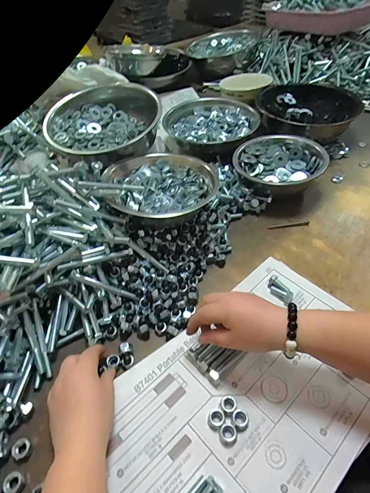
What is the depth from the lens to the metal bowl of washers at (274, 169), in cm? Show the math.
Edges: (231, 161), (330, 161)
Real span across the line of sight ≈ 19.7 cm
Span in the image = 330 − 231 = 99 px
Focal length ≈ 300 px
Depth = focal length × real span / span in the image = 300 × 19.7 / 99 = 59.7 cm
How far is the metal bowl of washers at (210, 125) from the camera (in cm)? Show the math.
Edges: (164, 137), (260, 119)
Real span across the line of sight ≈ 23.5 cm
Span in the image = √((260 − 164)² + (137 − 119)²) = 98 px
Depth = focal length × real span / span in the image = 300 × 23.5 / 98 = 71.9 cm
